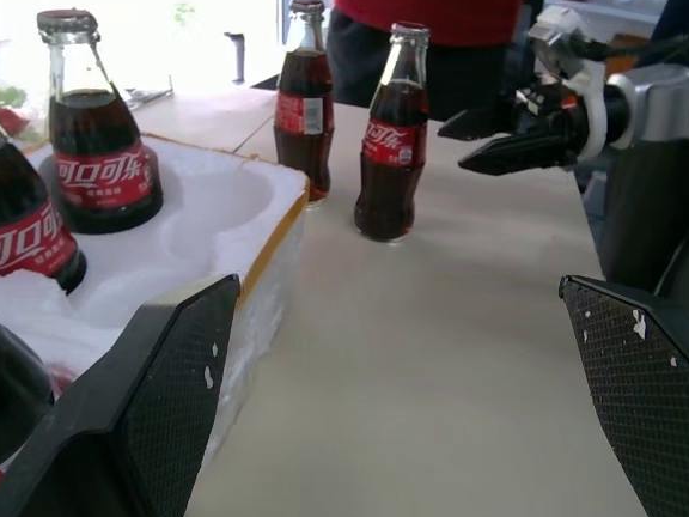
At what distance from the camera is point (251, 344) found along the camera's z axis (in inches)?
10.50

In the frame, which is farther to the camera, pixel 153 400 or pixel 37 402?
pixel 37 402

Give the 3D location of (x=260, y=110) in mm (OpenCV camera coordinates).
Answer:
(-117, -206, 658)

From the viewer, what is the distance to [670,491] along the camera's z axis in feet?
0.218

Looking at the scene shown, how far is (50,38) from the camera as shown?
0.239 m

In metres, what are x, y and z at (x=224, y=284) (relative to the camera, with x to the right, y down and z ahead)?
(-0.024, 0.005, 0.094)

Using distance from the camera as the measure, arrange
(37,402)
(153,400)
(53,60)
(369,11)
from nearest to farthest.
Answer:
(153,400), (37,402), (53,60), (369,11)

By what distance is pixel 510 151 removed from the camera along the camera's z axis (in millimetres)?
359

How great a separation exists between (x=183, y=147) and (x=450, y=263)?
236mm

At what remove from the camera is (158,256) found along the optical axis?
27.0 centimetres

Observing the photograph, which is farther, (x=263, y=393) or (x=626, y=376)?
(x=263, y=393)

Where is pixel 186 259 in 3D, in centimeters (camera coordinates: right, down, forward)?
(-8.8, 0.0, 26.6)

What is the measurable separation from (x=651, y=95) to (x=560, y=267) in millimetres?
158

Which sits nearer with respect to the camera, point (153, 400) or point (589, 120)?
point (153, 400)

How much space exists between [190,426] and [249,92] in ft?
2.309

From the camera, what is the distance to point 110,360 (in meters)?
0.067

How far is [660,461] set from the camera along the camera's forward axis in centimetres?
6.9

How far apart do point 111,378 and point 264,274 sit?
19.2 cm

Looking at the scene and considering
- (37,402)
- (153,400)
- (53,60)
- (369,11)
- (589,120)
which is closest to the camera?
(153,400)

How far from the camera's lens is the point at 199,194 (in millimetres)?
302

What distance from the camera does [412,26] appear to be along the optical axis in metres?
0.359

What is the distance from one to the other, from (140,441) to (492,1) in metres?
0.900

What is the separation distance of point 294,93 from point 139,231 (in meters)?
0.196
